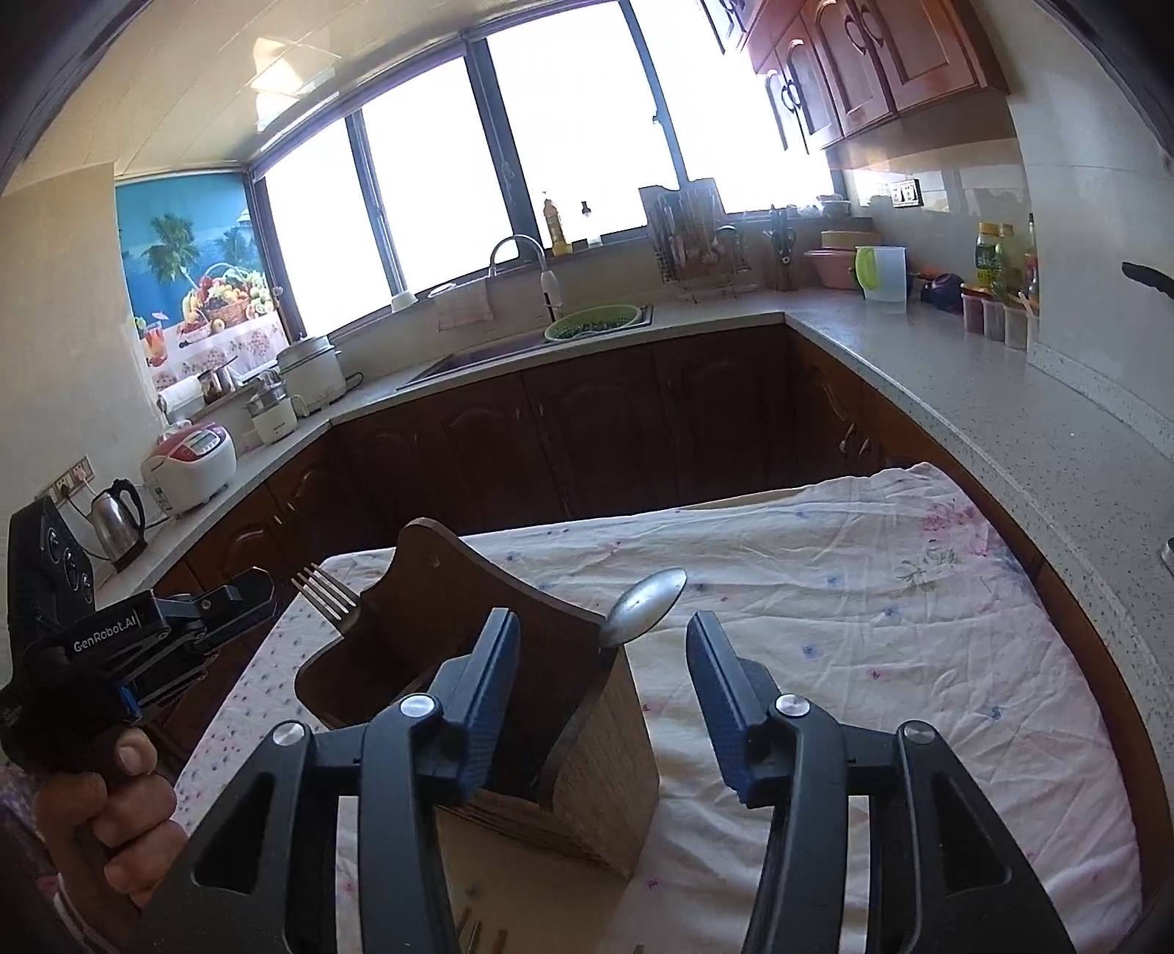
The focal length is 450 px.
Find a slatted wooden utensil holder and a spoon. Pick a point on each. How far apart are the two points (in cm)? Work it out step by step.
Slatted wooden utensil holder: pixel (572, 787), depth ≈ 12.1 cm
Spoon: pixel (642, 607), depth ≈ 13.9 cm
Gap across the image ≈ 6.0 cm
Depth gap = 13.9 - 12.1 = 1.8 cm
Total distance = √(gap across the image² + depth gap²) = √(6.0² + 1.8²) = 6.3 cm
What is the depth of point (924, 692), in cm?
21.2
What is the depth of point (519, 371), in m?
1.170
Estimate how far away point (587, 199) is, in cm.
149.3
